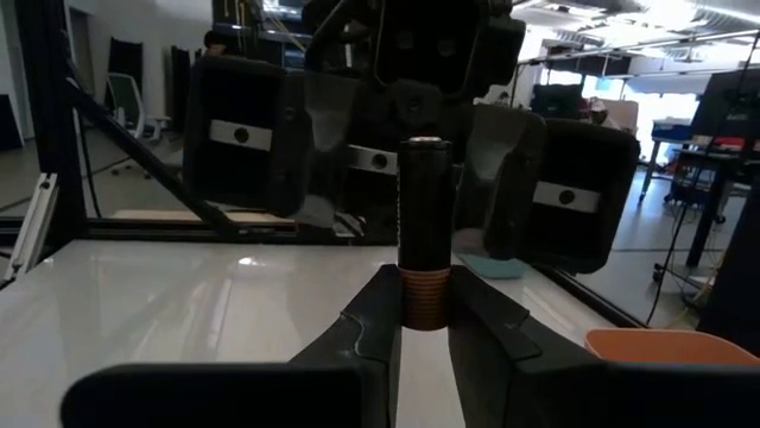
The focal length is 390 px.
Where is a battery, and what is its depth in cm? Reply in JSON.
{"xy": [425, 161], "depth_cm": 9.3}
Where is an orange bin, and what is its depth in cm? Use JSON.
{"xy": [634, 345], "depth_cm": 37.0}
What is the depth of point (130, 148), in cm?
54.0
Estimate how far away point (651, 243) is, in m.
3.499
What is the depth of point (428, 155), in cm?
9.3
